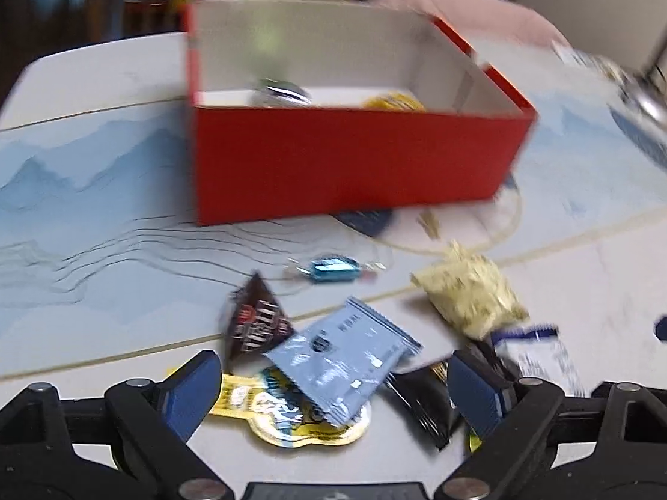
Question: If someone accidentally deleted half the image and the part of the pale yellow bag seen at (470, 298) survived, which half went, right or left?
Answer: left

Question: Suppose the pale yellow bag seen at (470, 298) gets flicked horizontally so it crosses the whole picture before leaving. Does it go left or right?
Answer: left

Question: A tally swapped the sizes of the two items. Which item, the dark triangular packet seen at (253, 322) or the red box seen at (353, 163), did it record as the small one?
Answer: the red box

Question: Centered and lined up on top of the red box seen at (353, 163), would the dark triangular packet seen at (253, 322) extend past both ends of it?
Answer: no

